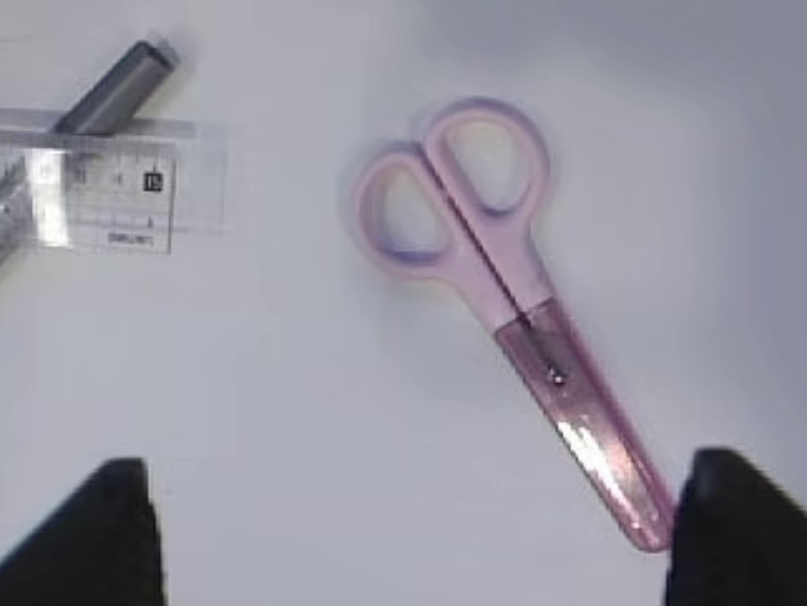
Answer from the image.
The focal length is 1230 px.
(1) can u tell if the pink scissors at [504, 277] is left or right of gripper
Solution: right
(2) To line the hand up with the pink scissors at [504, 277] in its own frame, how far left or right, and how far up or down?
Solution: right: 28 mm, down: 68 mm
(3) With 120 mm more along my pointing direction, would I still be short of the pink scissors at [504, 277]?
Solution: yes
